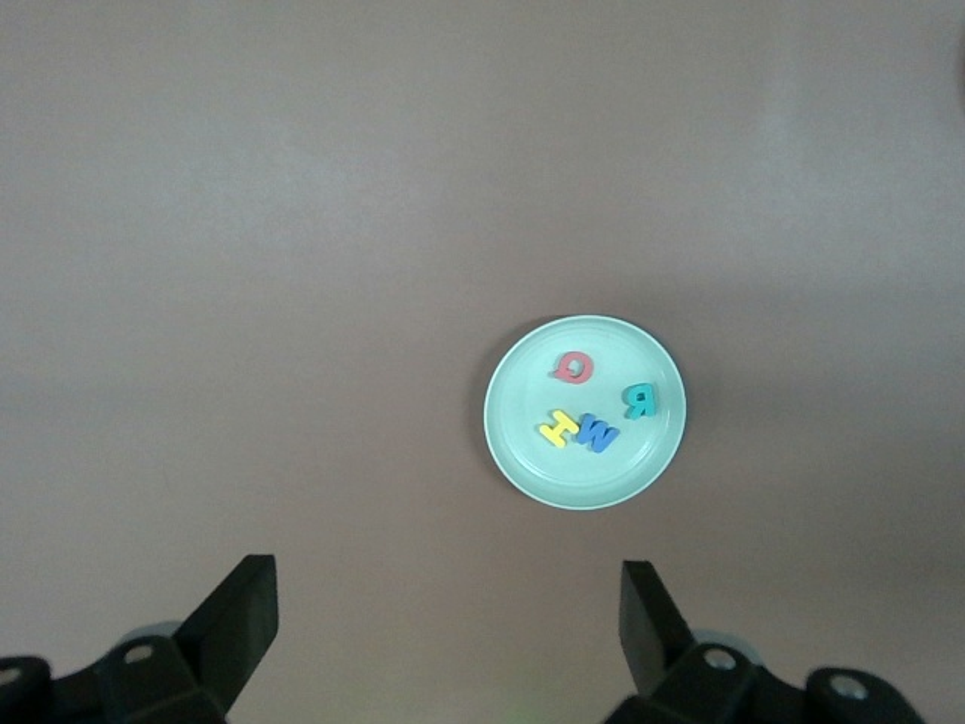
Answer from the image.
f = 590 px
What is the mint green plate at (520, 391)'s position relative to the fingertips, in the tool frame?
right 4.4 centimetres, up 0.1 centimetres, forward 43.0 centimetres

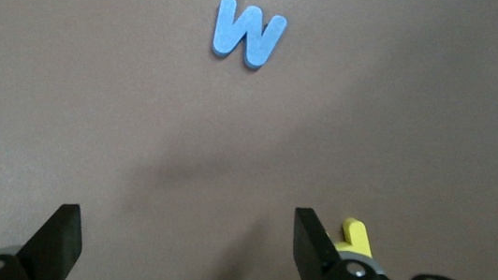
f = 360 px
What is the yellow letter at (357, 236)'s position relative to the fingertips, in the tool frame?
right 8.7 centimetres, down 1.8 centimetres, forward 2.4 centimetres

